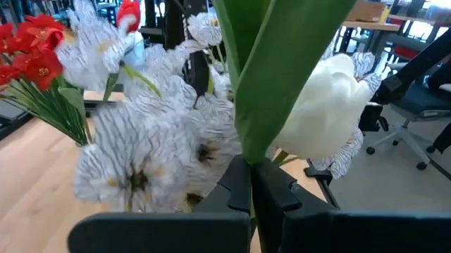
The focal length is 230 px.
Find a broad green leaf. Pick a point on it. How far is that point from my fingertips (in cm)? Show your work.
Where the fingertips would meet: pixel (248, 168), depth ≈ 11.0 cm
Broad green leaf: pixel (290, 45), depth ≈ 7.3 cm
Forward = object depth − fingertip depth = 7.3 − 11.0 = -3.7 cm
Right of the fingertips ≈ 1.0 cm
Down from the fingertips ≈ -4.6 cm
Straight-line distance = √(forward² + right² + down²) = √((-3.7)² + 1.0² + (-4.6)²) = 6.0 cm
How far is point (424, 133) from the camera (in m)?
2.410
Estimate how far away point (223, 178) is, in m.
0.079
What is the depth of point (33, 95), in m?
0.288
